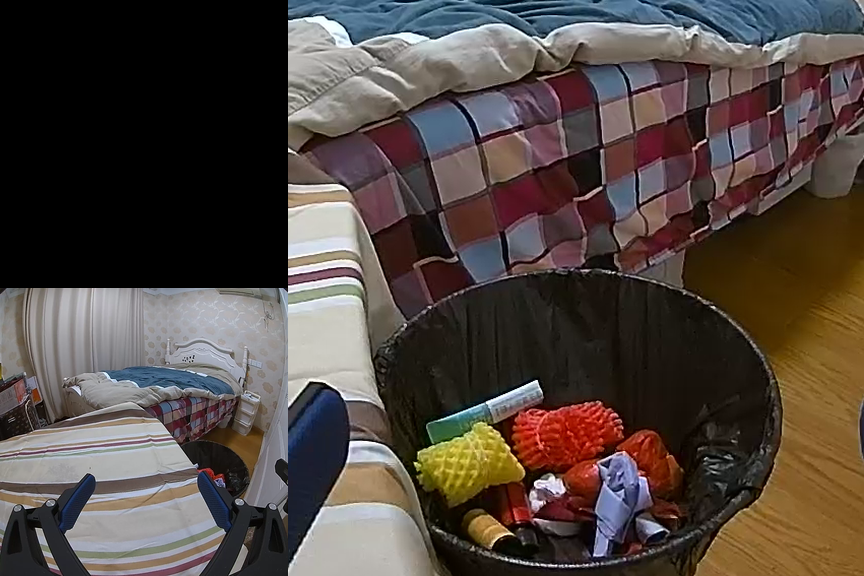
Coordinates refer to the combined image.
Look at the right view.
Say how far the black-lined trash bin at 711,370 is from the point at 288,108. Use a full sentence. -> In the real scene, the black-lined trash bin at 711,370 and the point at 288,108 are separated by 450 mm, point to point.
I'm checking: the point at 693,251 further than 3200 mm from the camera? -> No
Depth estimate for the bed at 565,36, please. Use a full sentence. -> The bed at 565,36 appears at a camera distance of 736 mm.
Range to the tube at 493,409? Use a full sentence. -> The estimated depth of the tube at 493,409 from the camera is 464 mm.
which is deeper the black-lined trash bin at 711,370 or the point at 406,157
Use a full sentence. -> Depth comparison of the black-lined trash bin at 711,370 and the point at 406,157: the farther is the point at 406,157.
